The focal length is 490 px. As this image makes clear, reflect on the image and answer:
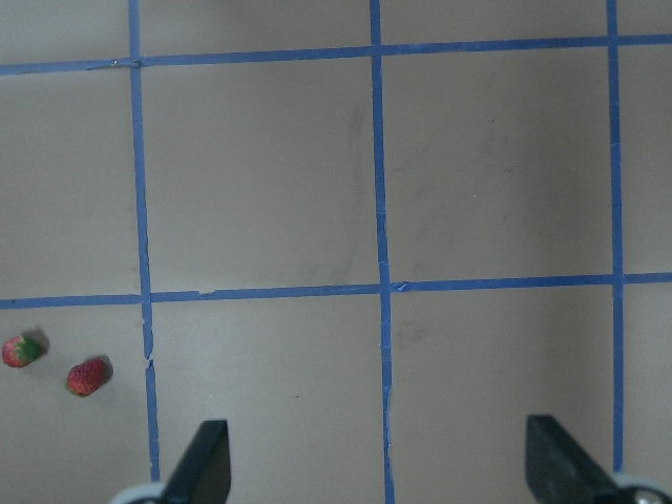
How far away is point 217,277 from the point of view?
49.5cm

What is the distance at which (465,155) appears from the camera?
1.601 ft

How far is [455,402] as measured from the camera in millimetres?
500

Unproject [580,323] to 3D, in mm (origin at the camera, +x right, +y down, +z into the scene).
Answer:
(247, 71, 496)

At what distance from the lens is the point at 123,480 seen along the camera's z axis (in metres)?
0.504

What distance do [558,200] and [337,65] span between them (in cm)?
25.8

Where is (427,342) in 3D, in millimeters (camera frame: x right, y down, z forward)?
(92, 91, 497)

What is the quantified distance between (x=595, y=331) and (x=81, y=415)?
53.5cm

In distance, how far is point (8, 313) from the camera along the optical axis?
0.497m

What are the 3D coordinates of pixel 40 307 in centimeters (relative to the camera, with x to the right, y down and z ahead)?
(-30.3, 5.4, 49.7)

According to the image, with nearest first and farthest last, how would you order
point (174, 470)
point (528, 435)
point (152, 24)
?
point (174, 470)
point (528, 435)
point (152, 24)

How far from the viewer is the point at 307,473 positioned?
504 millimetres

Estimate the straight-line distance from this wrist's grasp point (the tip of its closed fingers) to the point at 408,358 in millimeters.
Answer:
346

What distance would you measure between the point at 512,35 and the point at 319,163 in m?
0.229

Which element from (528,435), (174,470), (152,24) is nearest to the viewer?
(174,470)

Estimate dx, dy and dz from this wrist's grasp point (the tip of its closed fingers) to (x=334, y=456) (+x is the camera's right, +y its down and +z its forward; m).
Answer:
(-0.015, 0.151, 0.343)

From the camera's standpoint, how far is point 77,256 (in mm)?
494

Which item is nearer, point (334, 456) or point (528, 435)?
point (528, 435)

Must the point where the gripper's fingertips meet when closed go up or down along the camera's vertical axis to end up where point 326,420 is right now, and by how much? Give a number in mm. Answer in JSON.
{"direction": "down", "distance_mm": 114}

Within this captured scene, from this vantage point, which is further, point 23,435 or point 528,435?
point 23,435

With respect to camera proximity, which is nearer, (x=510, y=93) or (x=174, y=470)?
(x=174, y=470)

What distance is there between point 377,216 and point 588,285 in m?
0.225

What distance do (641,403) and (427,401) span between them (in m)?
0.219

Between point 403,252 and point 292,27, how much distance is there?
0.249 m

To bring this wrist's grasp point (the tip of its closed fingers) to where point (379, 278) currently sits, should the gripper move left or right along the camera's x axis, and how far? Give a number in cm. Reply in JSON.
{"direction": "right", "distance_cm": 3.0}

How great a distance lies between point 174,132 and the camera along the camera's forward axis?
19.21 inches

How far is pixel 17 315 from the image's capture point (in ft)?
1.630
